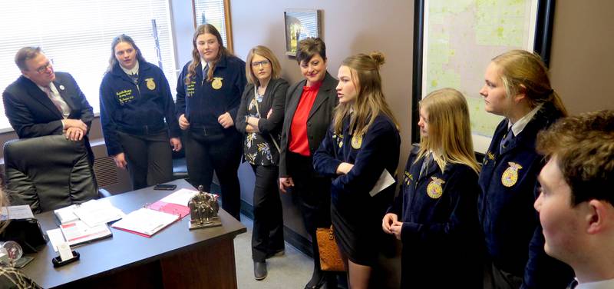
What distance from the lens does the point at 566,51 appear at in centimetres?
160

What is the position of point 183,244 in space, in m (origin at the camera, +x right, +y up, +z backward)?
(-0.52, -0.42, -1.91)

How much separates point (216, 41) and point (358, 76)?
135 cm

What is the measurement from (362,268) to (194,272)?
2.67 ft

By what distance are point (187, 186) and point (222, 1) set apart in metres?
1.74

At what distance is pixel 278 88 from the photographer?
2.88 m

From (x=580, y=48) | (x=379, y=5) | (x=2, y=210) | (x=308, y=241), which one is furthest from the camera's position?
(x=308, y=241)

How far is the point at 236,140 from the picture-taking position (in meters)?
3.28

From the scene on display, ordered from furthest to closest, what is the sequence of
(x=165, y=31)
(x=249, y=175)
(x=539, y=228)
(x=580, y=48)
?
1. (x=165, y=31)
2. (x=249, y=175)
3. (x=580, y=48)
4. (x=539, y=228)

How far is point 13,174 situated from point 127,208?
30.1 inches

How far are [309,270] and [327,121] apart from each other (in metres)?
1.12

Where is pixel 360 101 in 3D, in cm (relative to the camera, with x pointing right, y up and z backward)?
(25, 20, -216)

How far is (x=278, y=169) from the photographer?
2902 mm

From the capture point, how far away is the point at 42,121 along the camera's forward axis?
9.98ft

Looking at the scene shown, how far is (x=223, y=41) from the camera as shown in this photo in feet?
12.3

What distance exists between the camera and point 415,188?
1.84 m

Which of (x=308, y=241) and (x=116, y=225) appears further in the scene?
(x=308, y=241)

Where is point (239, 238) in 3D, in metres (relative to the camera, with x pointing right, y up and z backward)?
(-0.52, -0.73, -3.53)

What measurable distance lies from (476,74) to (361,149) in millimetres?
590

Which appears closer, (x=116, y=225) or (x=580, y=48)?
(x=580, y=48)

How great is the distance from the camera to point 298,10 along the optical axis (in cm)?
289

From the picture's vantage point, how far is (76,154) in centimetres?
268
